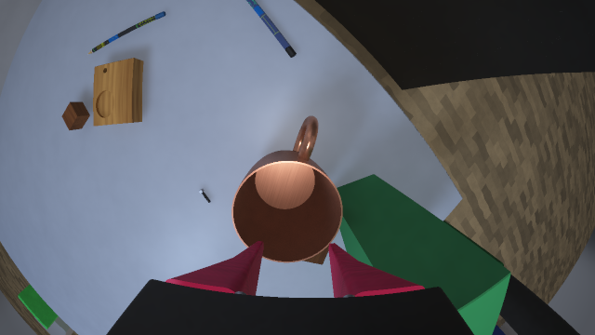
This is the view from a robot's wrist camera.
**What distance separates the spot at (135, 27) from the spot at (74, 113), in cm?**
14.3 centimeters.

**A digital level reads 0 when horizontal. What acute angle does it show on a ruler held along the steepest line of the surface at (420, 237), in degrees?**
90 deg.

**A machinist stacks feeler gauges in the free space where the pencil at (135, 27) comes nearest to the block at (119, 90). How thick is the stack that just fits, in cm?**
3.4 centimeters.

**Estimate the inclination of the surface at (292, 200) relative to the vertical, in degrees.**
90 deg.

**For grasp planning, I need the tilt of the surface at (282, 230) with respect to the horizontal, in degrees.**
86 deg.

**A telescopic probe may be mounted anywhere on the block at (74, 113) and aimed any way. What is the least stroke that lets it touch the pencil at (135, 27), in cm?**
7.1 centimeters.

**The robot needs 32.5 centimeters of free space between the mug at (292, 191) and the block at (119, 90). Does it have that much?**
No.

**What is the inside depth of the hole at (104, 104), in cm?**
0.5 centimeters.

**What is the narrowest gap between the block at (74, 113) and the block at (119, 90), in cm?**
3.0 centimeters.

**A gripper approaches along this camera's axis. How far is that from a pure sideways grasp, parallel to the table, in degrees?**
77 deg.

